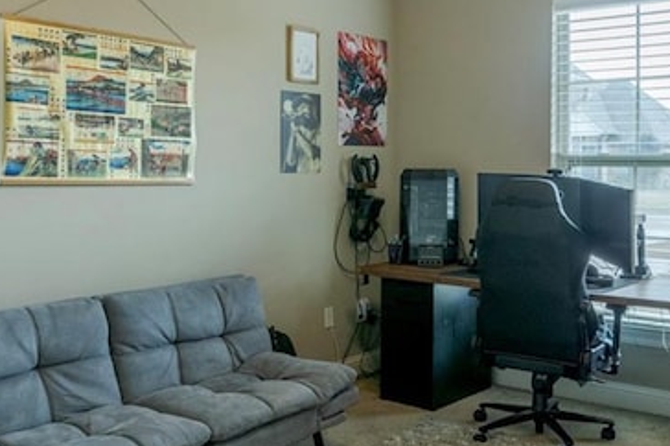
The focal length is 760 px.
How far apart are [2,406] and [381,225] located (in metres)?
2.70

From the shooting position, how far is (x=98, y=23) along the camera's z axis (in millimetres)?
3402

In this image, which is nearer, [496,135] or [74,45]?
[74,45]

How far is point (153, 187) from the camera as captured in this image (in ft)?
12.1

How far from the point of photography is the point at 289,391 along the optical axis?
126 inches

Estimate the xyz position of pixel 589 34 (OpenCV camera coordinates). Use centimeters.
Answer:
(147, -109, 425)

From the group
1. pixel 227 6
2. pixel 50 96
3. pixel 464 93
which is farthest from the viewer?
pixel 464 93

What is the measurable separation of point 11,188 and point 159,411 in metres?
1.08

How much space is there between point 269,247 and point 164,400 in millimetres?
1366

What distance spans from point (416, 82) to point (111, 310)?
261 centimetres

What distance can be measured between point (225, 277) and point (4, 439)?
141 cm

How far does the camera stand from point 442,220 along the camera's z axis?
15.1ft

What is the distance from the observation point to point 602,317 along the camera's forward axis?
364 centimetres

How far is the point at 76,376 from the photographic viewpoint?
309 centimetres

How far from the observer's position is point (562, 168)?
439cm

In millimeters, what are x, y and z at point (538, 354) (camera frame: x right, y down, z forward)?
(935, 601, 3492)

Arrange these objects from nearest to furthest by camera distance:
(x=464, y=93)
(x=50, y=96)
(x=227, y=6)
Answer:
1. (x=50, y=96)
2. (x=227, y=6)
3. (x=464, y=93)

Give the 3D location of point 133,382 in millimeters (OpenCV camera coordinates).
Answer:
(-831, 654, 3252)

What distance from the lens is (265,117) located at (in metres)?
4.24

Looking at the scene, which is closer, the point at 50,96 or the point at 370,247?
the point at 50,96

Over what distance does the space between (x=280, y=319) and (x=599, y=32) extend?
2.45 metres

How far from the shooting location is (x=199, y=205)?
393 centimetres
